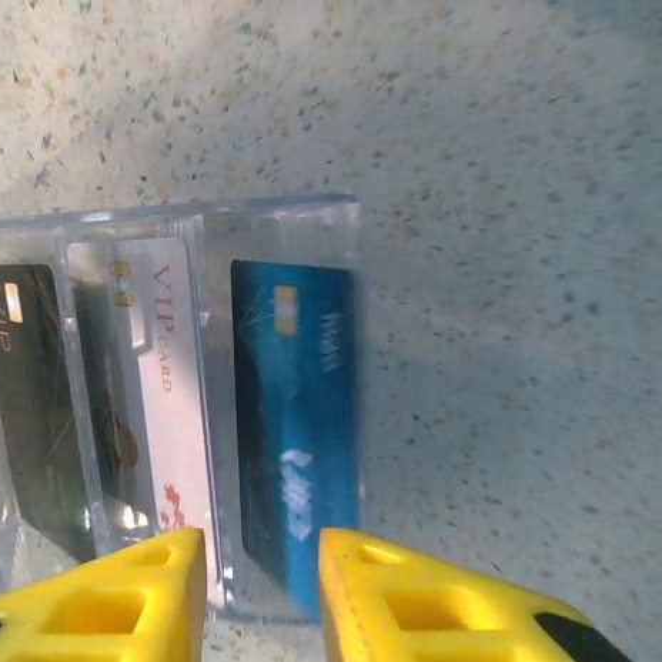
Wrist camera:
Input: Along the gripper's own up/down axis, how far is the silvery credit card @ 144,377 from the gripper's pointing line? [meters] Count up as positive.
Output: +0.003
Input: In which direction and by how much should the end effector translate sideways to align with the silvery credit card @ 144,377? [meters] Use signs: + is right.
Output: -0.029
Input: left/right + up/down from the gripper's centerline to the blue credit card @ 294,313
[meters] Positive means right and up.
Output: (+0.007, +0.026)
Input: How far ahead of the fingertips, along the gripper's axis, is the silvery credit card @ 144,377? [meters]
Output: 0.055
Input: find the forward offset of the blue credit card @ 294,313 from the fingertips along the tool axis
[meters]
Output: 0.043
